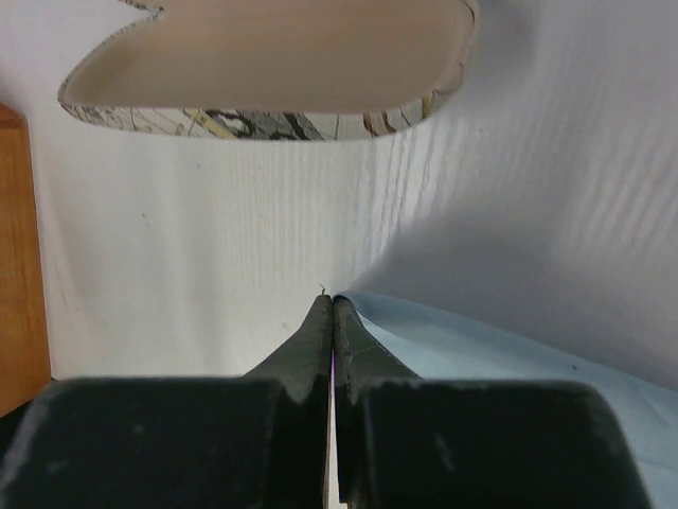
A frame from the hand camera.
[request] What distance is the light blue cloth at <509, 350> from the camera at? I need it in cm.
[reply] Around 15.8 centimetres.
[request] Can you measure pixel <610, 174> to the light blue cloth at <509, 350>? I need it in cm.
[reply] Around 7.1 centimetres, point to point.
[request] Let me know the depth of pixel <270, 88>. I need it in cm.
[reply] Estimated at 12.9 centimetres.
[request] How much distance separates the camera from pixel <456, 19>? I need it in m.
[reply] 0.117 metres, roughly.
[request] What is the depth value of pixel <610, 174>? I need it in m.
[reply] 0.126 metres or so.
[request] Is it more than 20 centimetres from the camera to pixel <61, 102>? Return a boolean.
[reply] False
